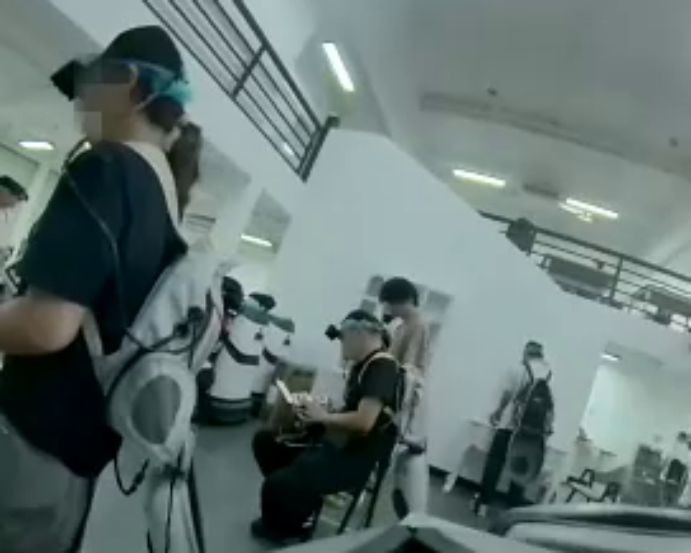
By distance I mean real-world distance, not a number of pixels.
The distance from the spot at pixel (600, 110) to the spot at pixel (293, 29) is 15 feet.
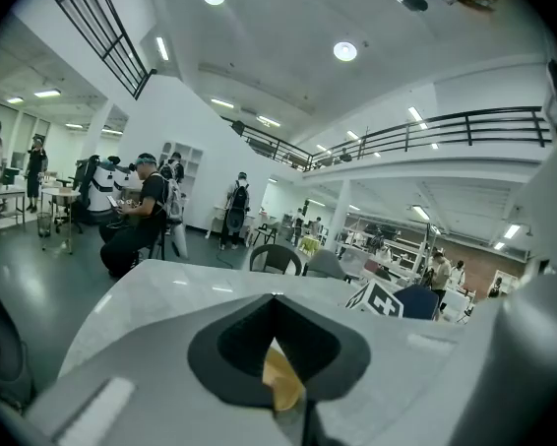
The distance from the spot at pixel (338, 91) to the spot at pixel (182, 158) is 17 feet.
